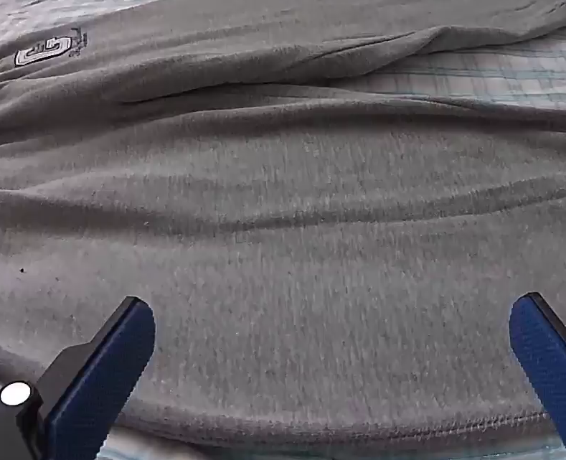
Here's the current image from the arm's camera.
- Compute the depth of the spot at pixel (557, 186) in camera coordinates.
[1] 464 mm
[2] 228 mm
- 2
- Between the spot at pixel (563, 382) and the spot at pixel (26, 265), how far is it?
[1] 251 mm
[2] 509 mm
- 1
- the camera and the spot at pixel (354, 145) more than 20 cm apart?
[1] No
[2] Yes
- 2
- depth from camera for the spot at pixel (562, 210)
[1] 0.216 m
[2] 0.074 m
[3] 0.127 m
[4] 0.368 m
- 1
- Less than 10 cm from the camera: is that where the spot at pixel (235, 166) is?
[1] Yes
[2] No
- 2
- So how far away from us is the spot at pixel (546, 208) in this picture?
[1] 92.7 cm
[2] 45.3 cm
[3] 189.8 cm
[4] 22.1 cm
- 4
